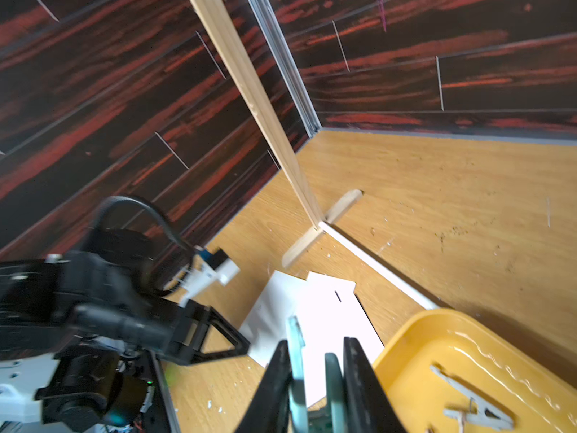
**Question:** Can you tell if point (530, 69) is more than 90cm away from the camera?
**Answer:** No

**Question:** Please verify whether the lens is less than 100cm from point (126, 127).
**Answer:** Yes

**Question:** Find the distance between point (333, 193) and the camera. [cm]
**Answer:** 57.3cm.

**Question:** How far from the camera would you say point (244, 94) is, in cm?
**Answer:** It's roughly 31.7cm from the lens.

**Question:** Point (122, 89) — depth, in cm?
**Answer:** Maybe 58.7cm.

**Question:** Tell me the distance from the viewpoint to point (90, 37). [cm]
**Answer:** It's about 53.6cm away.

